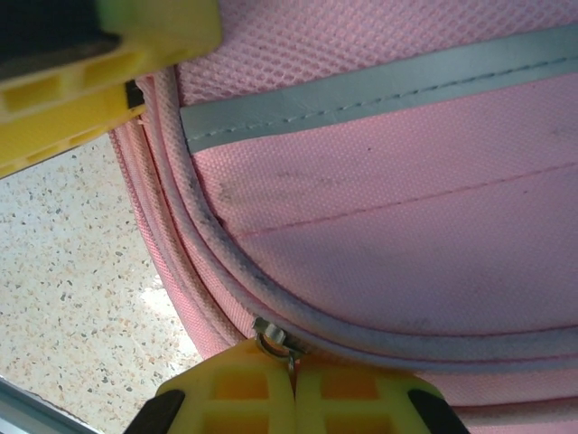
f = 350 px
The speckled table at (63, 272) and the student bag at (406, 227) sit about 22.4 cm from each other.
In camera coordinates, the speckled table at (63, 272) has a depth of 21.9 cm.
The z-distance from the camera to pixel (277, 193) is 7.5 cm.
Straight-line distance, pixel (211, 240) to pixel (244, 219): 0.9 cm.
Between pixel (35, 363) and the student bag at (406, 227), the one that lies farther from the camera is pixel (35, 363).
